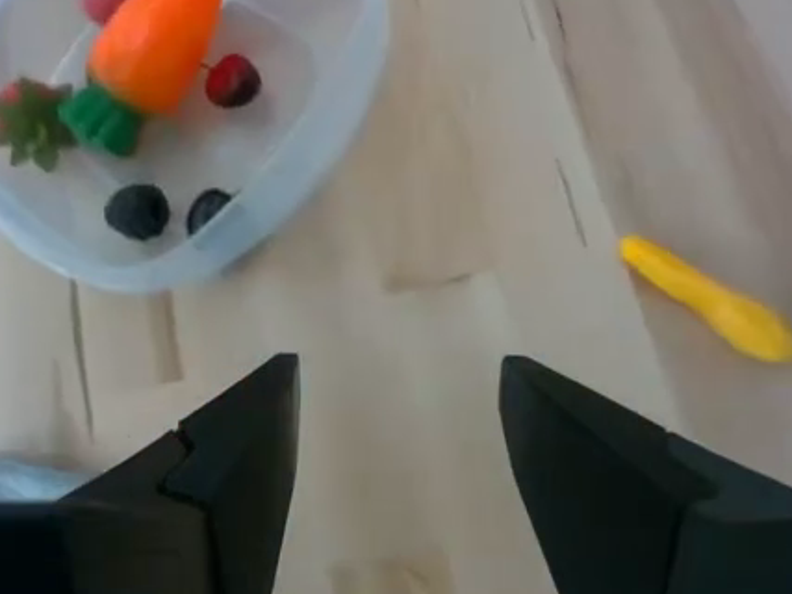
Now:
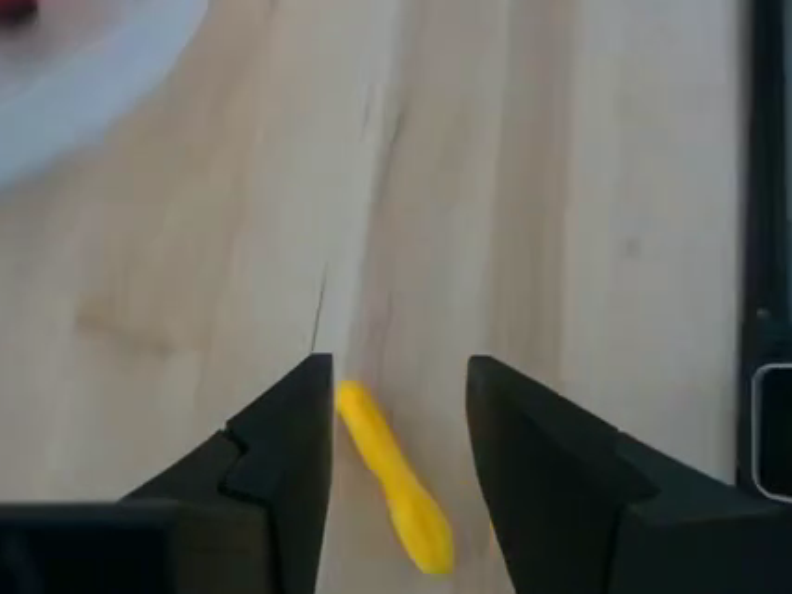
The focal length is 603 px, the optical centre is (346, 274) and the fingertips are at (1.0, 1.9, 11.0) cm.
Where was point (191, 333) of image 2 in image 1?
[477, 259]
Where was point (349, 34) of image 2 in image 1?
out of view
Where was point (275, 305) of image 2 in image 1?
[531, 209]
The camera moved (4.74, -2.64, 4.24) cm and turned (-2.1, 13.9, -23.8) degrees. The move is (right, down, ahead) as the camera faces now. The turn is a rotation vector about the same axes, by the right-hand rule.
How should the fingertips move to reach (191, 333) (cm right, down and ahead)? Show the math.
In image 1: (477, 259)
Lens distortion: small
Without the rotation = (477, 259) rotated by (2.1, -13.9, 23.8) degrees = (332, 261)
Parallax in x = 332 - 191 = 141 px
Pixels from centre = 332 - 346 = -14 px
Depth = (focal length * move right - pixels from centre * move ahead) / parallax = (603 * 4.74 - (-14) * 4.24) / 141 = (2858.22 - (-59.36)) / 141 = 2917.58 / 141 = 20.7 cm
Right of the camera = (x - centre x) * depth / focal length = (191 - 346) * 20.7 / 603 = -5.3 cm
Down from the camera = (y - centre y) * depth / focal length = (333 - 274) * 20.7 / 603 = 2.0 cm
Offset = (right, down, depth) - fingertips = (-5.3, 2.0, 20.7) - (1.0, 1.9, 11.0) = (-6.3, 0.1, 9.7) cm
If I closed now, would that point be between the fingertips? no
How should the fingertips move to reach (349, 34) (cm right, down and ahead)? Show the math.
In image 1: out of view, so can't triangulate
Estimated depth: about 23.8 cm
Right of the camera = (x - centre x) * depth / focal length = (349 - 346) * 23.8 / 603 = 0.1 cm
Down from the camera = (y - centre y) * depth / focal length = (34 - 274) * 23.8 / 603 = -9.5 cm
Offset = (right, down, depth) - fingertips = (0.1, -9.5, 23.8) - (1.0, 1.9, 11.0) = (-0.9, -11.4, 12.8) cm
If I closed now, would that point be between the fingertips? no
